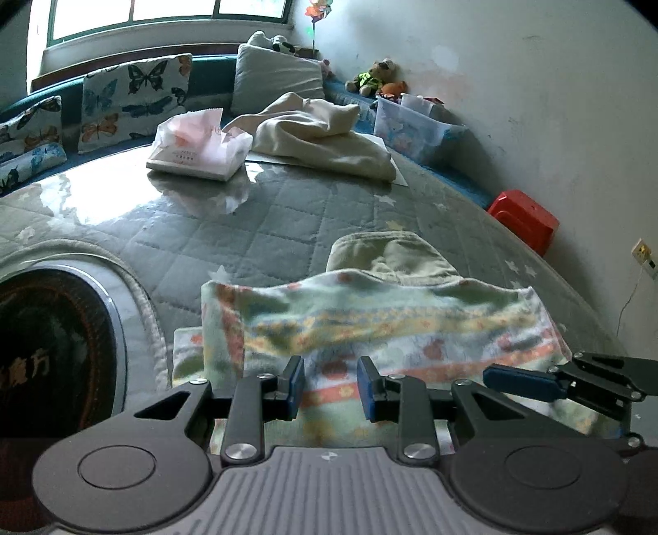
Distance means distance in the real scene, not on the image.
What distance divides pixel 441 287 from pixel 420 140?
1.362 m

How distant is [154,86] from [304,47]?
141.7 cm

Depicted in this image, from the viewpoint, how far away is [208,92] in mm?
1390

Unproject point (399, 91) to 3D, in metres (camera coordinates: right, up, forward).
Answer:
(0.407, 1.168, 1.497)

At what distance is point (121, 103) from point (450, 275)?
167.4cm

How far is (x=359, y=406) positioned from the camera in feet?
0.505

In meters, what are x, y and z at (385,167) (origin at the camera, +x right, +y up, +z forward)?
(0.077, 0.171, 0.402)

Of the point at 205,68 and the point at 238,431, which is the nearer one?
the point at 238,431

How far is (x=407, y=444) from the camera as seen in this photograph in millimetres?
63

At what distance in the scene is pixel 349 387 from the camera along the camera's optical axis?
16.1 cm

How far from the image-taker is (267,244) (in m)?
0.266

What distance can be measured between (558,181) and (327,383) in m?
1.509

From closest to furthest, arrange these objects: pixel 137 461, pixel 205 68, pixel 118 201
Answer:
pixel 137 461, pixel 118 201, pixel 205 68

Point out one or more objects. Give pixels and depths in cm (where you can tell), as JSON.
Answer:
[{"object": "olive-beige cloth", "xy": [391, 254], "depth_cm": 26.3}, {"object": "pastel patterned garment", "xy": [411, 330], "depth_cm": 19.5}, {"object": "clear bin", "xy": [411, 128]}, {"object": "pink-white plastic packet", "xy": [198, 143], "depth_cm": 30.3}, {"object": "red stool", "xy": [523, 222], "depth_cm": 104.1}, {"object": "grey quilted table cover", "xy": [266, 230], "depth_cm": 28.1}]

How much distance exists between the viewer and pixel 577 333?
27.4cm

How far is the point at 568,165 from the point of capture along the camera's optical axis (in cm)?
99.7

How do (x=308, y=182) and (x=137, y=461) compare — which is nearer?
(x=137, y=461)

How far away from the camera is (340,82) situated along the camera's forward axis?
5.959 ft
